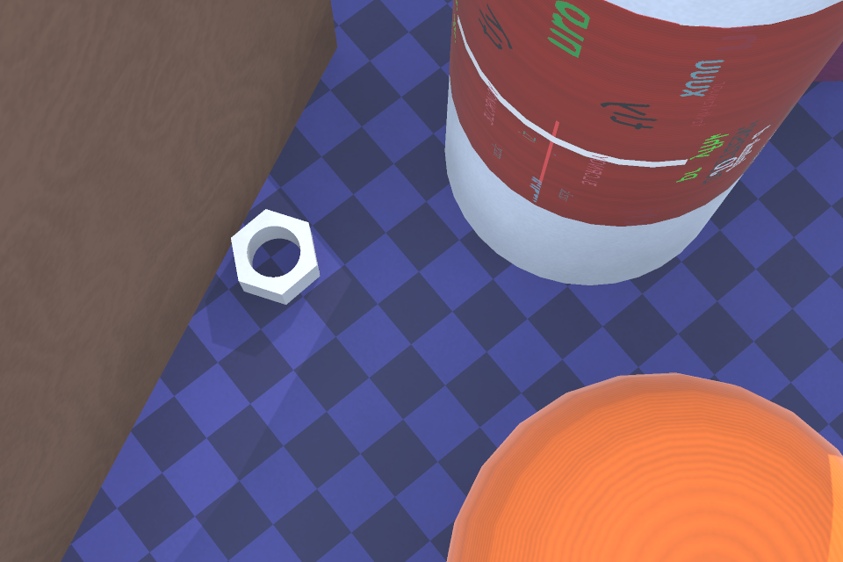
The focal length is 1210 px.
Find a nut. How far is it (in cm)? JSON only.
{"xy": [262, 234], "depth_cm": 24.9}
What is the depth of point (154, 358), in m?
0.237
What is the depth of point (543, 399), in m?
0.245
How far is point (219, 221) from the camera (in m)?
0.239
